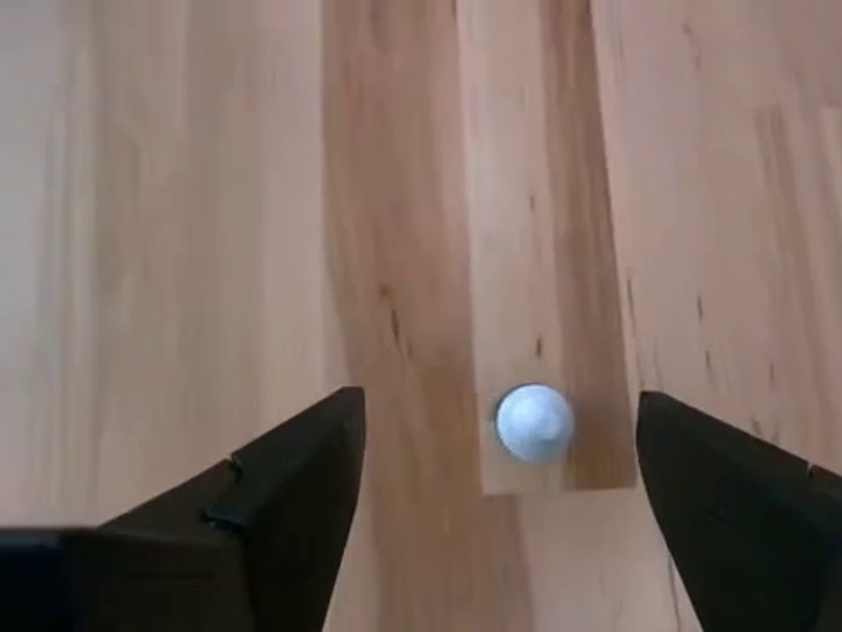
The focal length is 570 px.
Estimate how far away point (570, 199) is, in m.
0.17
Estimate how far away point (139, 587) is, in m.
0.04
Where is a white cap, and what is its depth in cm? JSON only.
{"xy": [535, 413], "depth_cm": 12.5}
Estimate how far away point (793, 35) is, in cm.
17.9
